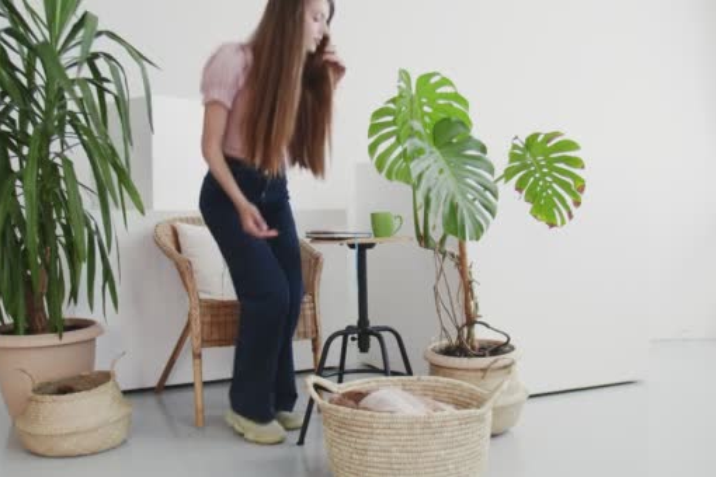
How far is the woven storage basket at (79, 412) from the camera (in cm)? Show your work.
Endpoints: (14, 417), (131, 416)
True size ≈ 33.0 cm
Size in the image = √((131 - 14)² + (417 - 416)²) = 117 px
Focal length ≈ 680 px
Distance from the camera = focal length · true size / size in the image = 680 · 33.0 / 117 = 191.8 cm
